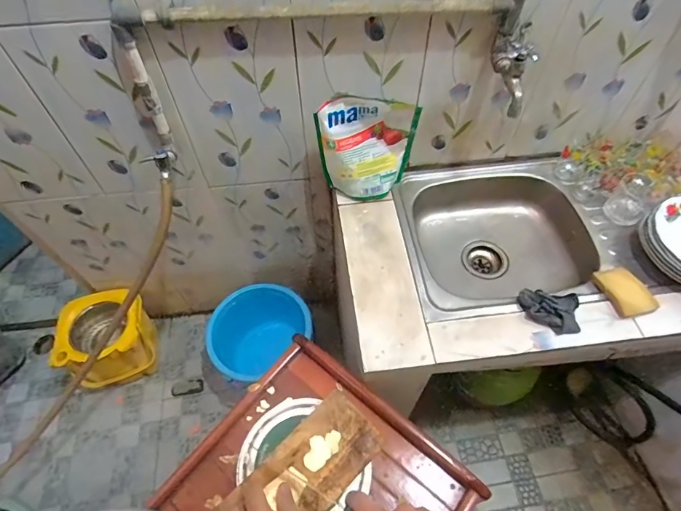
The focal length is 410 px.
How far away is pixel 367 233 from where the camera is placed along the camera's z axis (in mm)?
894

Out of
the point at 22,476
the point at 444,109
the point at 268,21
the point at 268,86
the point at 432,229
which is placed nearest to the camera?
the point at 268,21

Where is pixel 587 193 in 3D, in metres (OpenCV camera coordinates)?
(0.577, -0.144, 0.960)

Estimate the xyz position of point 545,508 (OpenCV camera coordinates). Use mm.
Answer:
(591, 729, 1184)

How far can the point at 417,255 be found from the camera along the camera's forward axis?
2.866 ft

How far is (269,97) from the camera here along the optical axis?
0.82 m

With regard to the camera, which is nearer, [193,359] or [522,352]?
[522,352]

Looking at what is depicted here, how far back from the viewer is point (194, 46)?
72.2cm

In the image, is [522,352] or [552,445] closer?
[522,352]

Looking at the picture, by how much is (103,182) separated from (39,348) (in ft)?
2.94

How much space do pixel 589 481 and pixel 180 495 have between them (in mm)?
1218

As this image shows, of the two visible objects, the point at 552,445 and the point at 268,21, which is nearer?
the point at 268,21

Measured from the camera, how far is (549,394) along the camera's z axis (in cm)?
134.0

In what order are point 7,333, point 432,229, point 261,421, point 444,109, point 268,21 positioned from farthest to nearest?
point 7,333
point 432,229
point 444,109
point 268,21
point 261,421

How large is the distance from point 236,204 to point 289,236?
19.6 centimetres

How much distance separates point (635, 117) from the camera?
959mm

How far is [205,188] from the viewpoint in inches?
39.40

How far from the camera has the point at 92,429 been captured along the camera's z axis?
131.3cm

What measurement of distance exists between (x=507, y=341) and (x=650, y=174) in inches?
20.91

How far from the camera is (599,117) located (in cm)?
93.5

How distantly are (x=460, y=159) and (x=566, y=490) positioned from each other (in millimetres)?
1042

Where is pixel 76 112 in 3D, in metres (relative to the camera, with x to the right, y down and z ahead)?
(-0.522, -0.283, 0.813)

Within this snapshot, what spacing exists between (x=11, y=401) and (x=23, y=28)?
125.5cm
